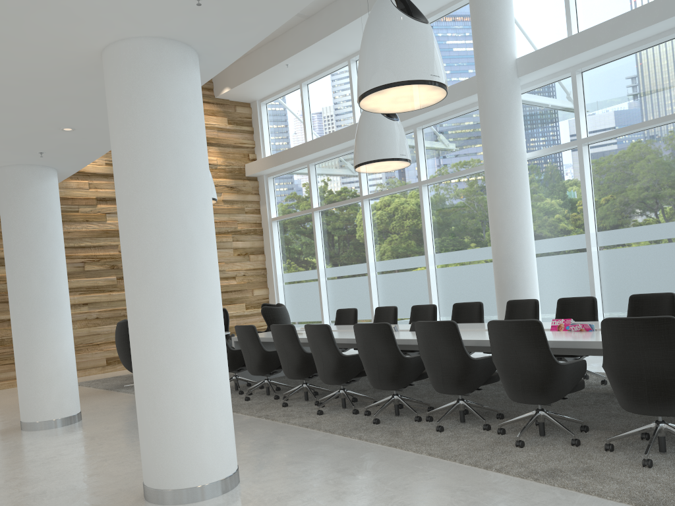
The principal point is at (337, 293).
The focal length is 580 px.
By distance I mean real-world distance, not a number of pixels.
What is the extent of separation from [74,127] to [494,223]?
609 cm

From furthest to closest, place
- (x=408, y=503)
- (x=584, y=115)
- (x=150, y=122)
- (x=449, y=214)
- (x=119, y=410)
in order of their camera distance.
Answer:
(x=449, y=214), (x=584, y=115), (x=119, y=410), (x=150, y=122), (x=408, y=503)

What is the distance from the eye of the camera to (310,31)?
11544mm

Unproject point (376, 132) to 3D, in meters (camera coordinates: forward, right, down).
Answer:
(8.48, 0.56, -2.34)

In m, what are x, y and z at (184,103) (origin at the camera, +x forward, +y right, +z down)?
(3.97, -1.04, -1.29)

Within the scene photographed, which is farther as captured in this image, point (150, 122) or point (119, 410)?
point (119, 410)

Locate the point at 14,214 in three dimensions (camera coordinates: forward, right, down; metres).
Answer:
(6.78, -3.74, -0.92)

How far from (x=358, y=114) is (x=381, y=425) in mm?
8506

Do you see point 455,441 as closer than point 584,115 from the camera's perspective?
Yes

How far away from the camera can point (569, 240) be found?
9.13 meters

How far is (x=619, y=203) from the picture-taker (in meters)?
8.50

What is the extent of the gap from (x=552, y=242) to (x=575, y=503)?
22.1ft

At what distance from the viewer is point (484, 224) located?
10.3 m

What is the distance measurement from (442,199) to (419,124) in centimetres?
148

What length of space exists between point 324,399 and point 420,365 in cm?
140

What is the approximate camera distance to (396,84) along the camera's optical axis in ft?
17.2

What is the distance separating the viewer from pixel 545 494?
3.47 m

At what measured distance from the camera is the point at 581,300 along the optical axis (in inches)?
262

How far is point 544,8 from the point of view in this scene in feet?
30.0

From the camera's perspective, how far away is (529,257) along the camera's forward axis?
29.4 ft

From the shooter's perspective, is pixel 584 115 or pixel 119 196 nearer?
pixel 119 196

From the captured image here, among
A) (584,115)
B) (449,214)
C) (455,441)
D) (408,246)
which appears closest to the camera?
(455,441)

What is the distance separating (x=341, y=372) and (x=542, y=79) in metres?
6.02
